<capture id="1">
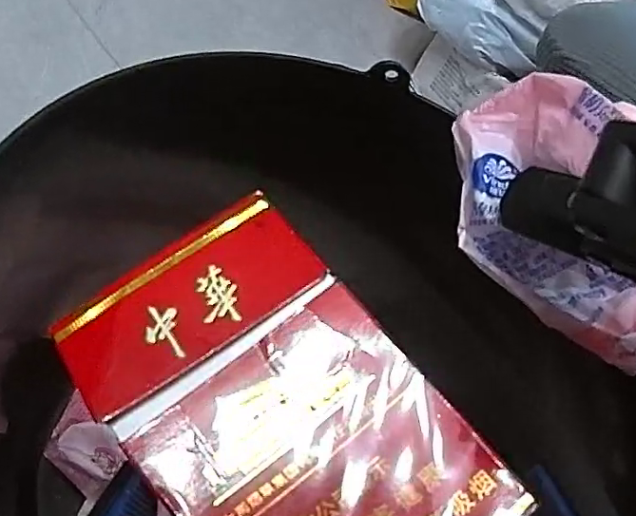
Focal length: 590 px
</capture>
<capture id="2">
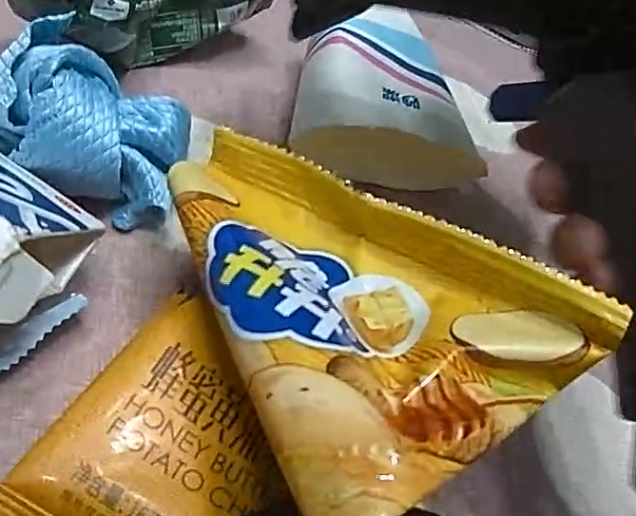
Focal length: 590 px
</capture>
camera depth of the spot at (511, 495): 18 centimetres
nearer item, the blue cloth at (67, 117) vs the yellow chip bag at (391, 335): the yellow chip bag
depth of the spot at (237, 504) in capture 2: 11 centimetres
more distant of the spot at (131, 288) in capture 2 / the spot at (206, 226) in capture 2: the spot at (131, 288) in capture 2
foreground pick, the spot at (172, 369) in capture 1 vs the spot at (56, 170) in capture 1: the spot at (172, 369) in capture 1
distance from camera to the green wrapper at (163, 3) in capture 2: 21 centimetres
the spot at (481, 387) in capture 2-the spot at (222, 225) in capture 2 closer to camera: the spot at (481, 387) in capture 2
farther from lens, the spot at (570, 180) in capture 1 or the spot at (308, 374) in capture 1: the spot at (570, 180) in capture 1
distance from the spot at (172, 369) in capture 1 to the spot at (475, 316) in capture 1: 16 centimetres
